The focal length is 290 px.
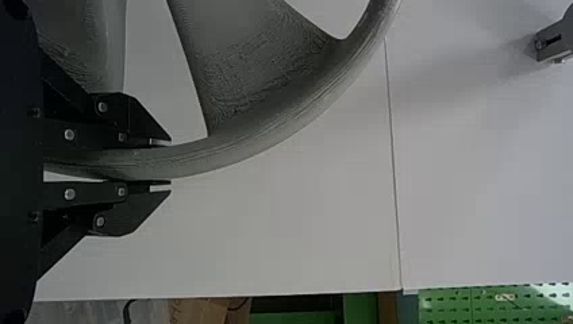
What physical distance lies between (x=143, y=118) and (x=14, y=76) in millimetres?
55

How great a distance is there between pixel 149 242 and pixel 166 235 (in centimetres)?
2.8

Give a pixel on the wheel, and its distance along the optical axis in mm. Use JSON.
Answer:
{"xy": [270, 138], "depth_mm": 128}

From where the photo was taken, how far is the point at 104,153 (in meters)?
0.111

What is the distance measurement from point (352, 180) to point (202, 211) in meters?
0.204

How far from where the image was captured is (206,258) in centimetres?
39.4

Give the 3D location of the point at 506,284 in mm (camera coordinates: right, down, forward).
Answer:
(274, 151, 363)

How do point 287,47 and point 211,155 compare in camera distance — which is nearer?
point 211,155

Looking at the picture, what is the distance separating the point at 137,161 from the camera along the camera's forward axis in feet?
0.381

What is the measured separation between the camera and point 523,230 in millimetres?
361

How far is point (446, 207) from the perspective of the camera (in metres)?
0.367

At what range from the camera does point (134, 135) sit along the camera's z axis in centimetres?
12.4

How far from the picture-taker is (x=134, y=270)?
0.404m

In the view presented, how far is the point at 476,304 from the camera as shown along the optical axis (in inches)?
47.41

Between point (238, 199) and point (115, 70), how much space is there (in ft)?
0.834

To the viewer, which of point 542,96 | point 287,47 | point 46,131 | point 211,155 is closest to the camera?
point 46,131

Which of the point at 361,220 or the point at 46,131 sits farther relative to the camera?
the point at 361,220

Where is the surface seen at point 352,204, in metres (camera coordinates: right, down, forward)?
(0.083, 0.051, 0.377)
